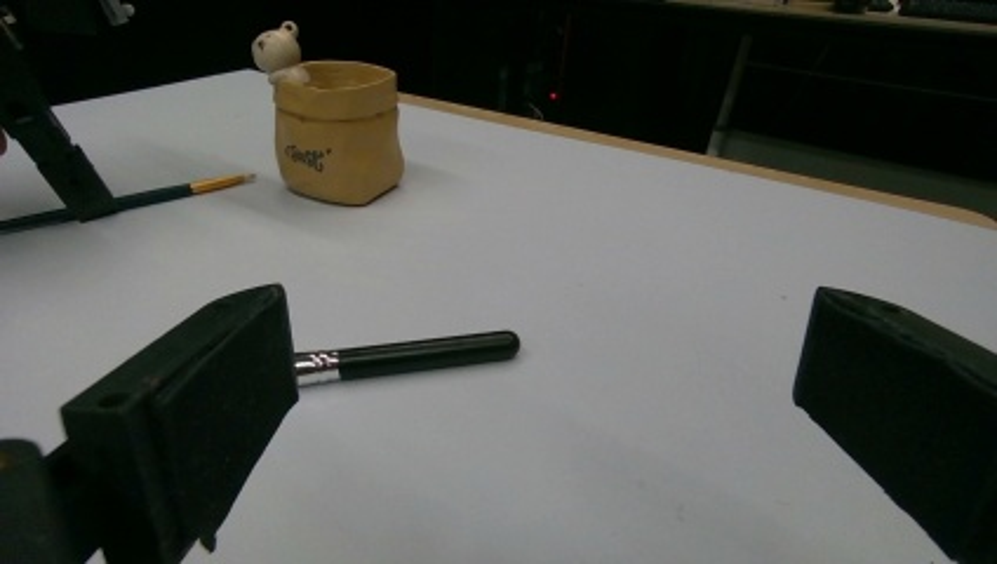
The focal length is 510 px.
Prompt: Not the length, the width: how wide is the tan pouch-shaped cup?
[1] 1.6 inches
[2] 3.0 inches
Response: [2] 3.0 inches

Prompt: Could you estimate how far the black brush is from the camera?
[1] 15.3 inches
[2] 4.3 inches
[3] 28.9 inches
[4] 8.1 inches
Response: [4] 8.1 inches

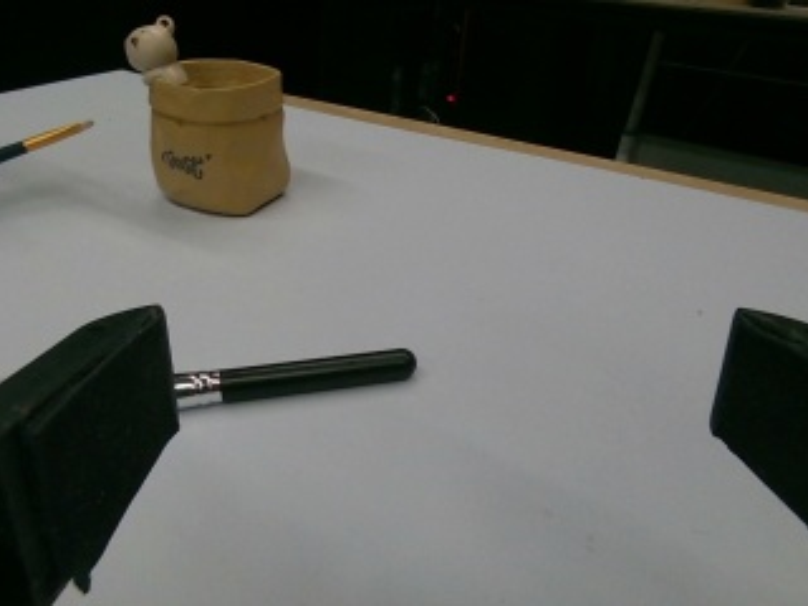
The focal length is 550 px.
Prompt: Not the length, the width: how wide is the pot?
[1] 1.5 inches
[2] 3.1 inches
[3] 6.1 inches
Response: [2] 3.1 inches

Prompt: Could you estimate how far the pot is from the camera?
[1] 12.1 inches
[2] 3.4 inches
[3] 5.2 inches
[4] 8.0 inches
Response: [1] 12.1 inches

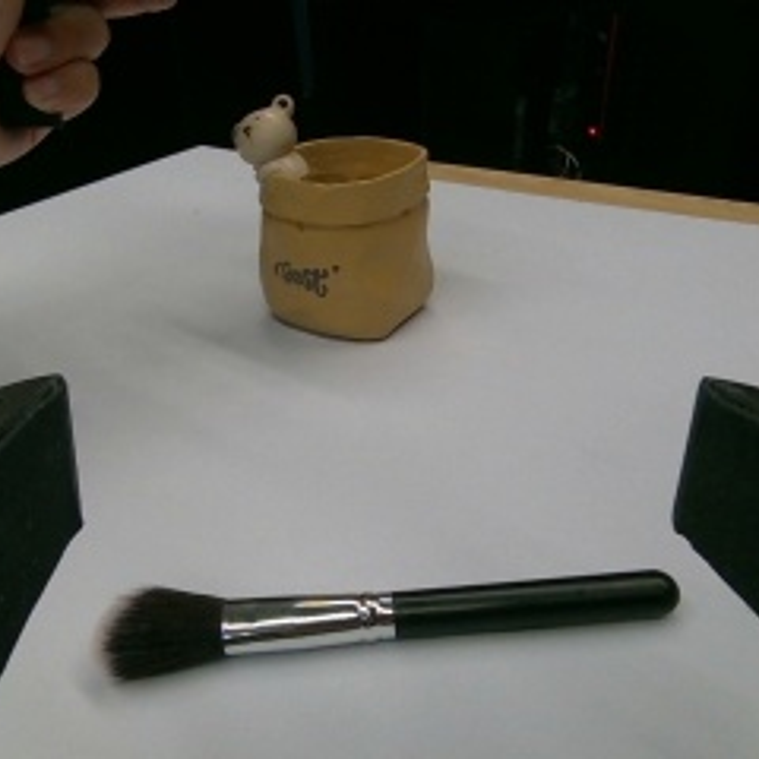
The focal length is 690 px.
Prompt: Not the length, the width: how wide is the cup?
[1] 1.9 inches
[2] 3.0 inches
Response: [2] 3.0 inches

Prompt: Could you estimate how far the brush is from the camera?
[1] 3.6 inches
[2] 7.1 inches
Response: [2] 7.1 inches

